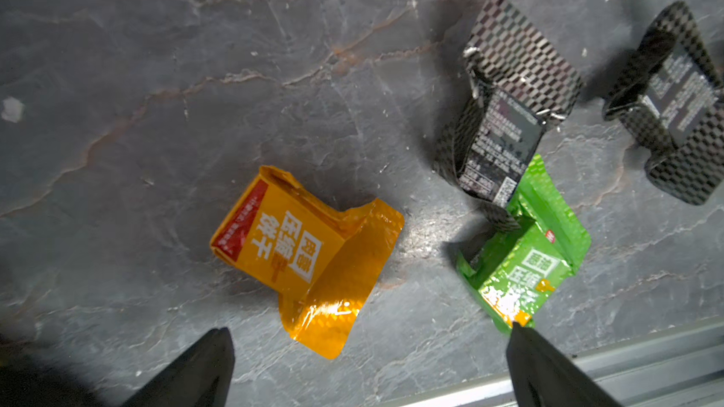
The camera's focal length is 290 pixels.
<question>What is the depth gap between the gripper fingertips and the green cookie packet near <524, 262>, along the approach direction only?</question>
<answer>About 42mm</answer>
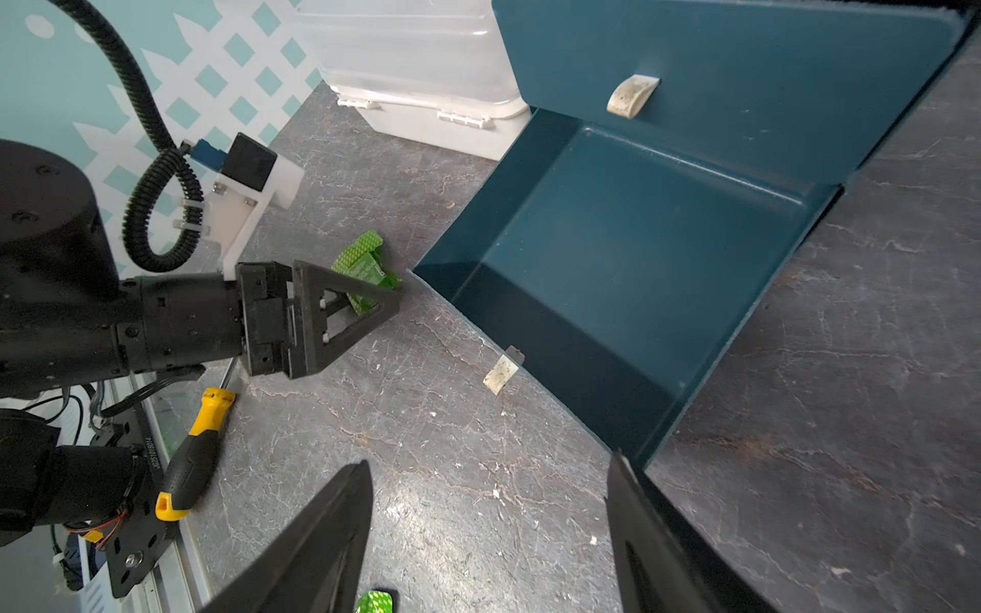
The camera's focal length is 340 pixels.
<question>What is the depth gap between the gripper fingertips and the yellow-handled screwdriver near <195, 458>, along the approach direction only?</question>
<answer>About 158mm</answer>
